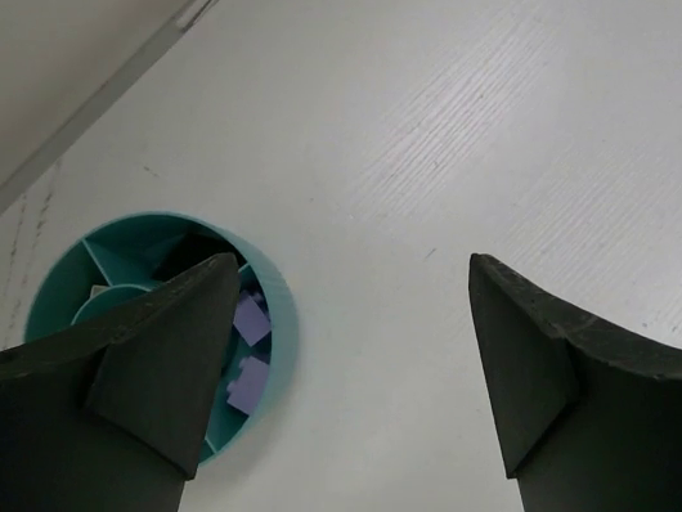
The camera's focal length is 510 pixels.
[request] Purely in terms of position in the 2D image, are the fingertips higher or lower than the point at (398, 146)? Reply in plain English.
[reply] The fingertips are lower in the 2D image.
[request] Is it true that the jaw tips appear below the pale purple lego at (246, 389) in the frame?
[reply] No.
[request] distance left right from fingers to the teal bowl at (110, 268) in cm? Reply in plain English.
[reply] That's 14.8 centimetres to the left.
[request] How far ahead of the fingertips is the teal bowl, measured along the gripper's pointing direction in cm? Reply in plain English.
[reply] I'd say 8.0 centimetres.
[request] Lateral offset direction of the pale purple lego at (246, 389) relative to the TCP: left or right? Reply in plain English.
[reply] left
